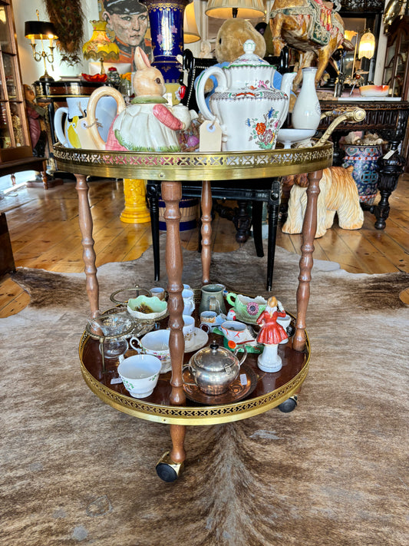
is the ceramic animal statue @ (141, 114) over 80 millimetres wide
Yes.
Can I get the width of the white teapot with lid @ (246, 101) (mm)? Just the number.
185
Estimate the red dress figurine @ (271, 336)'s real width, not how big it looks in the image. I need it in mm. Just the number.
61
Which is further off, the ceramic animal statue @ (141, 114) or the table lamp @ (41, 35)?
table lamp
